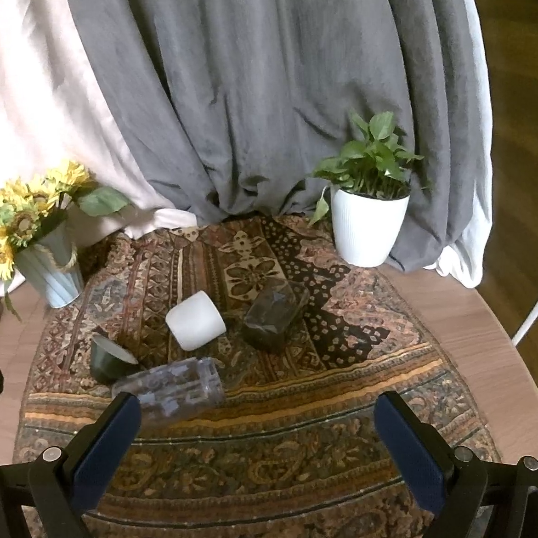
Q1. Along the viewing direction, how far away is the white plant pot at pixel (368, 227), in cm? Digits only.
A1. 42.4

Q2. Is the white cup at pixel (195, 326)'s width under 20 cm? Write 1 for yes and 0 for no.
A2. 1

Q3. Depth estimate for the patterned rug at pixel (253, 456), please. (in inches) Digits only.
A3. 11.2

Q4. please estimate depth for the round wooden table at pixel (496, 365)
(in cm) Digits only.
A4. 32.1

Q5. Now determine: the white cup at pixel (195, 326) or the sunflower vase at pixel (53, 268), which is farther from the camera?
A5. sunflower vase

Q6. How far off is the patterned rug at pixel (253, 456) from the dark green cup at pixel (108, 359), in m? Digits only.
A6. 0.215

